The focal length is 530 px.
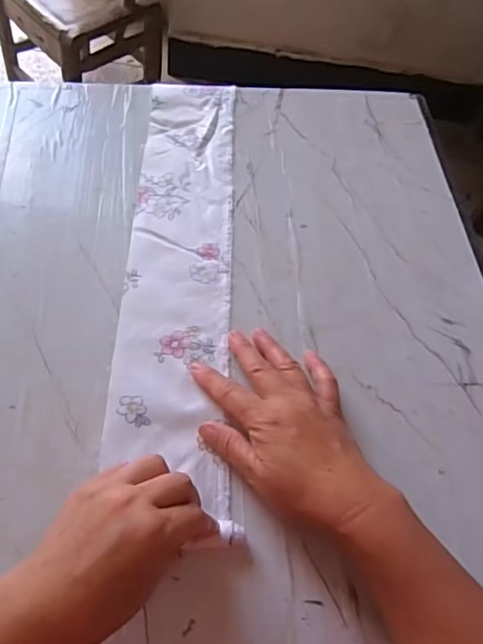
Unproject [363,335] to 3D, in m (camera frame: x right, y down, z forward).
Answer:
(0.100, 0.012, 0.458)

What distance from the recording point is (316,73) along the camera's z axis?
158.8 centimetres

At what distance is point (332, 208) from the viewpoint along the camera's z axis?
53.2 centimetres

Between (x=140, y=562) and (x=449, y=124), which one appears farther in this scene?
(x=449, y=124)

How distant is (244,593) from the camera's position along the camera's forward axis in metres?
0.346

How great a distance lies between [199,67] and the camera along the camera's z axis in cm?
156.5

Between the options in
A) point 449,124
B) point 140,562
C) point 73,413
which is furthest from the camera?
point 449,124

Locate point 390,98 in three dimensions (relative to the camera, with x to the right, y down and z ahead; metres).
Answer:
(0.165, -0.255, 0.632)

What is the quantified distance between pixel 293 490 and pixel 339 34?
1.501 m

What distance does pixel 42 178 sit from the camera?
50.1 cm

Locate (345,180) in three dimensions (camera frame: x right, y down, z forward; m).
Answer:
(0.101, -0.143, 0.555)

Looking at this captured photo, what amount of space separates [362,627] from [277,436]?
134mm

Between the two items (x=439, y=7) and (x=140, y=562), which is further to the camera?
(x=439, y=7)

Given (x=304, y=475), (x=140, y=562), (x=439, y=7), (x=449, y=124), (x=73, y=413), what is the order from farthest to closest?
(x=449, y=124) > (x=439, y=7) > (x=73, y=413) > (x=304, y=475) > (x=140, y=562)

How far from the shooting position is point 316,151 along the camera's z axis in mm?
571

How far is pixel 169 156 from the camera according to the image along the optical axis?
53.5 cm

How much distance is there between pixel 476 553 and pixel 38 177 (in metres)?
0.487

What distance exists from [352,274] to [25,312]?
28.9 cm

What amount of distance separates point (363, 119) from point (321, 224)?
166 millimetres

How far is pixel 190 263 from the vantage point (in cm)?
47.3

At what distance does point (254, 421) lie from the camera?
367 millimetres

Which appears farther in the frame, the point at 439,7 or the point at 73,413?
the point at 439,7

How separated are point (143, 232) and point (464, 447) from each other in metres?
0.323
